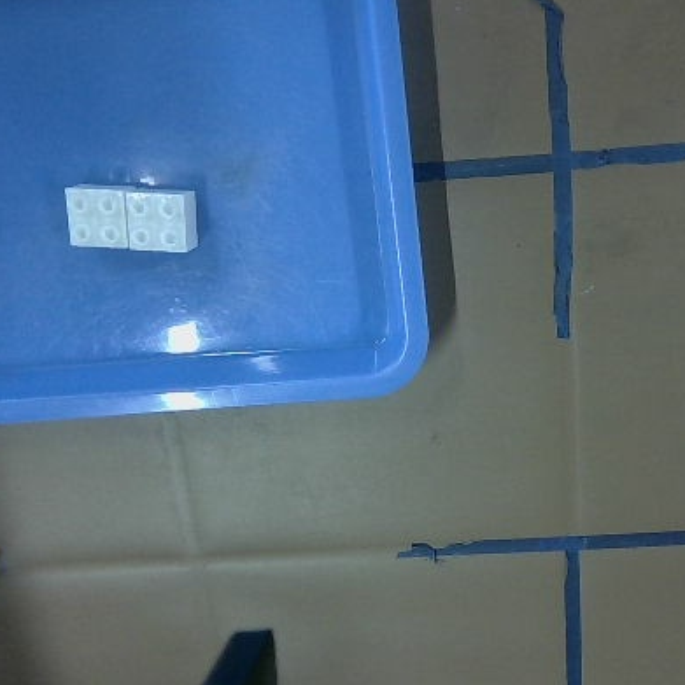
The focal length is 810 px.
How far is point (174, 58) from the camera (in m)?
0.44
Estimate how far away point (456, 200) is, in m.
0.46
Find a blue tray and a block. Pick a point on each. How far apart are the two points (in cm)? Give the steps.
Blue tray: pixel (219, 65), depth ≈ 43.9 cm
Block: pixel (162, 214), depth ≈ 44.6 cm
Gap in the image plane ≈ 8.7 cm
Depth gap = 44.6 − 43.9 = 0.7 cm
Straight-line distance = √(gap in the image plane² + depth gap²) = √(8.7² + 0.7²) = 8.7 cm
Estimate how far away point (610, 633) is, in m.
0.54
